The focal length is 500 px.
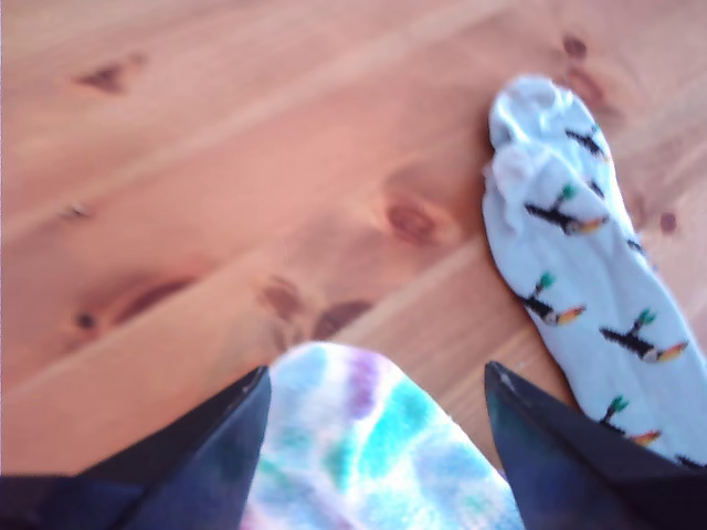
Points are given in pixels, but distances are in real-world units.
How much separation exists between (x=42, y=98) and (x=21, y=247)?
58mm

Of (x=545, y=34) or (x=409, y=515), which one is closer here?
(x=409, y=515)

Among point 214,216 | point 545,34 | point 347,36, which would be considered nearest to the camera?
point 214,216

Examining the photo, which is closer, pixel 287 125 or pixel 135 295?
pixel 135 295

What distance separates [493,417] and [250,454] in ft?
0.197

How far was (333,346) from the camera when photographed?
0.148 metres

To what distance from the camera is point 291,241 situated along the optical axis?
0.203 metres

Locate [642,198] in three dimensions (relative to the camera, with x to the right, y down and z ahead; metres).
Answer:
(0.149, -0.039, 0.266)

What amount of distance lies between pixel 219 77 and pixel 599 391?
0.686 ft

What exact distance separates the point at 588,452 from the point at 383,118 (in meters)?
0.179

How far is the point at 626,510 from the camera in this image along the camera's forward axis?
72mm

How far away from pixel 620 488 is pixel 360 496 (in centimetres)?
7.9

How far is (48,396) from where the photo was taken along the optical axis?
16.6cm

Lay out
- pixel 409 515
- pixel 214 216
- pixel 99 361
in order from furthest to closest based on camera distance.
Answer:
pixel 214 216
pixel 99 361
pixel 409 515

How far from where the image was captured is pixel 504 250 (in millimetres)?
223

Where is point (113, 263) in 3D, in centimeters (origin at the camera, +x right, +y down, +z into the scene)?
(-9.0, -0.3, 18.2)

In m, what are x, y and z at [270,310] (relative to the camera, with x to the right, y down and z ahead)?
(-0.035, 0.015, 0.194)

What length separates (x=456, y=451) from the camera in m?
0.151

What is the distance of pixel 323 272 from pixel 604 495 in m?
0.142

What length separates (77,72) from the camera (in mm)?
194

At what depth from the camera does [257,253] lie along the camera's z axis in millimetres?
198

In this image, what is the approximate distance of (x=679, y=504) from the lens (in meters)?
0.062

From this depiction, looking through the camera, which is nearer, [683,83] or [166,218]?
[166,218]
